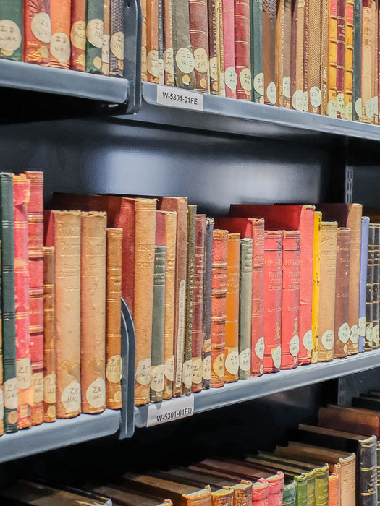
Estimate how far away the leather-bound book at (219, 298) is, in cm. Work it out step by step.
Edges: (219, 229), (216, 387)
True size ≈ 23.9 cm
Apparent size = √((219 − 216)² + (387 − 229)²) = 158 px
Focal length ≈ 780 px
Distance = focal length × true size ÷ apparent size = 780 × 23.9 ÷ 158 = 118.0 cm
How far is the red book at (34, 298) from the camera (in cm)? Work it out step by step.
Edges: (33, 171), (40, 424)
True size ≈ 30.8 cm
Apparent size = √((40 − 33)² + (424 − 171)²) = 253 px
Distance = focal length × true size ÷ apparent size = 780 × 30.8 ÷ 253 = 95.0 cm
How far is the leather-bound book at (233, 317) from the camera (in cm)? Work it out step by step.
Edges: (234, 233), (231, 383)
True size ≈ 23.1 cm
Apparent size = √((234 − 231)² + (383 − 233)²) = 150 px
Distance = focal length × true size ÷ apparent size = 780 × 23.1 ÷ 150 = 120.1 cm
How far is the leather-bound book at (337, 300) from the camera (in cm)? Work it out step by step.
Edges: (335, 221), (333, 358)
True size ≈ 24.8 cm
Apparent size = √((335 − 333)² + (358 − 221)²) = 137 px
Distance = focal length × true size ÷ apparent size = 780 × 24.8 ÷ 137 = 141.2 cm
